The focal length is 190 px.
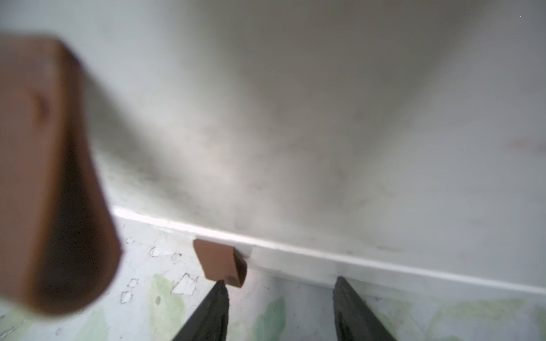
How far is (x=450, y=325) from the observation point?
0.365ft

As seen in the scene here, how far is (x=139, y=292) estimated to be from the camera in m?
0.14

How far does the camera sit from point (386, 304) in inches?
4.67

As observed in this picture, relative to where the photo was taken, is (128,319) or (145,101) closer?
(145,101)

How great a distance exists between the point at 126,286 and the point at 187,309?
0.167 ft

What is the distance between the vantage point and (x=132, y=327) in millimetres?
125

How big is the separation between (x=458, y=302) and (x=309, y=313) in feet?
0.30

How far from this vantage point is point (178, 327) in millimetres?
123

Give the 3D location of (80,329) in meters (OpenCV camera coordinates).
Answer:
(-0.130, 0.094, 0.127)

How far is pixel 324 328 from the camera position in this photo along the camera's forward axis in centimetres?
11.6

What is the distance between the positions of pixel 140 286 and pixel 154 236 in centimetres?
3.3

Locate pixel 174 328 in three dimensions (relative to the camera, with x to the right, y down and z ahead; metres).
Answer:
(-0.065, 0.091, 0.123)

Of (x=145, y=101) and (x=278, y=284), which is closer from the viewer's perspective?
(x=145, y=101)

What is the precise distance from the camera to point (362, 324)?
0.212 feet

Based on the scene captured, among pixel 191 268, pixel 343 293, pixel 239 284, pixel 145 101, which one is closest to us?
pixel 145 101

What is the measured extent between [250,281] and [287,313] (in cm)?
3.0

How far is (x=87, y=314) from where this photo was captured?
0.13 meters
